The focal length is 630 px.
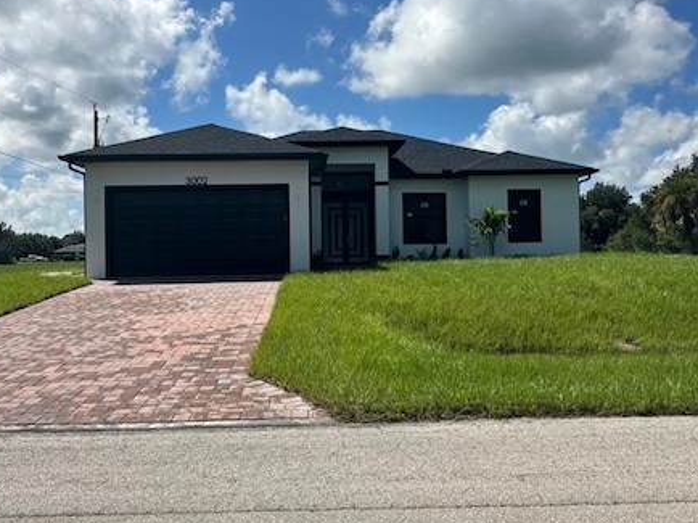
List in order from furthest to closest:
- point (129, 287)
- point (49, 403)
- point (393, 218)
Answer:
1. point (393, 218)
2. point (129, 287)
3. point (49, 403)

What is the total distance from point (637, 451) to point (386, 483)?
193 cm

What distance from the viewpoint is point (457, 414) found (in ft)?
18.3

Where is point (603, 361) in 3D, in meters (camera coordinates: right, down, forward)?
(3.07, 1.20, 7.71)

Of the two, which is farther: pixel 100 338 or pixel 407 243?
pixel 407 243

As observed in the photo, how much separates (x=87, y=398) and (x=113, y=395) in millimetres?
239

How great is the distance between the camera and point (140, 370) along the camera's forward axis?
7.28 meters

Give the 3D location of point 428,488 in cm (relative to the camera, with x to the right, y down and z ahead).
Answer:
(50, 143, 405)

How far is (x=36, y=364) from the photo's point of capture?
25.2ft

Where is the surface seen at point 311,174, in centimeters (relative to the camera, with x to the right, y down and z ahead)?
(-119, -273, 1960)

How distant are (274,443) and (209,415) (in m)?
0.95

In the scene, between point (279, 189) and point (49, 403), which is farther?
point (279, 189)

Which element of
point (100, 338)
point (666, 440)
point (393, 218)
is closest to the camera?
point (666, 440)

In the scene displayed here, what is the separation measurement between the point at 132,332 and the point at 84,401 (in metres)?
3.52

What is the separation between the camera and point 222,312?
11057 mm

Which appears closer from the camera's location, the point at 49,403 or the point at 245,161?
the point at 49,403

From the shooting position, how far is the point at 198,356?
26.1 feet

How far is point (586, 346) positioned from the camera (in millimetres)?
8770

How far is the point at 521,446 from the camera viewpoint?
4.80m

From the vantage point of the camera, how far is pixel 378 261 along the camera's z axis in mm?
20225

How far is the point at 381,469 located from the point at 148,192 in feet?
46.3

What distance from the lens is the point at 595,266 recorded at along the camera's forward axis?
14595 mm

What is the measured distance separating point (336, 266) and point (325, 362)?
483 inches
